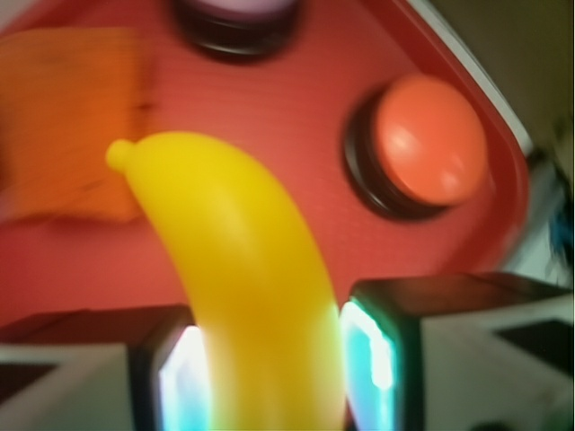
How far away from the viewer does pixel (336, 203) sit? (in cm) Approximately 18 cm
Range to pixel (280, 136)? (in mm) Approximately 180 mm
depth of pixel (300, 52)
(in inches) Approximately 7 in
